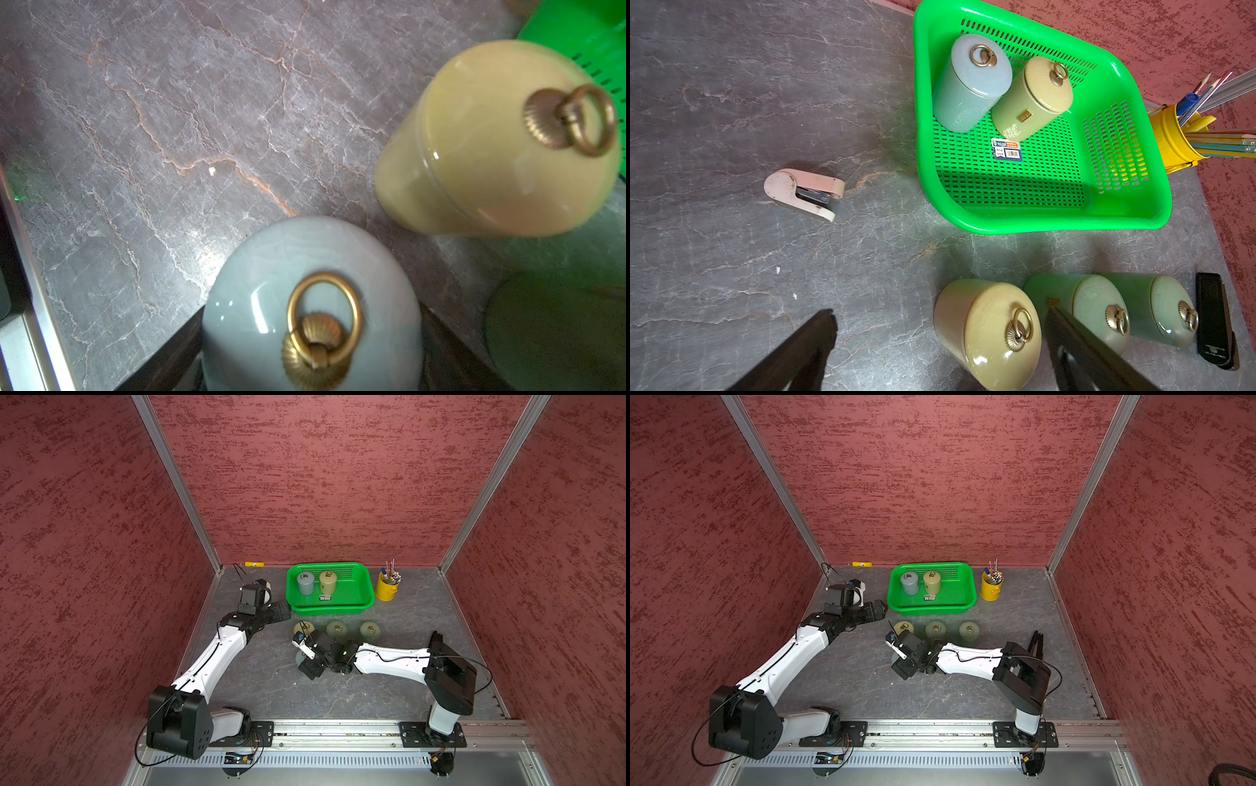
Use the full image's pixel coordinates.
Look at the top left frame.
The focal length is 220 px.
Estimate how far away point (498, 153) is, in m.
0.08
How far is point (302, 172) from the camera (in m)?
0.18
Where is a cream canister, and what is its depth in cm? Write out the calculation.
Pixel: (491, 152)
Edges: (497, 40), (497, 236)
Apparent size = 236 − 40 = 196 px
True size ≈ 7.7 cm
Depth = focal length × true size ÷ apparent size = 220 × 7.7 ÷ 196 = 8.6 cm
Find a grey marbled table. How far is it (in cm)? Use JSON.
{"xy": [168, 118], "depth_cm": 19.1}
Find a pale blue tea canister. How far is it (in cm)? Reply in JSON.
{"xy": [304, 303], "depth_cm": 6.5}
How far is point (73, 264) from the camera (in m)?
0.17
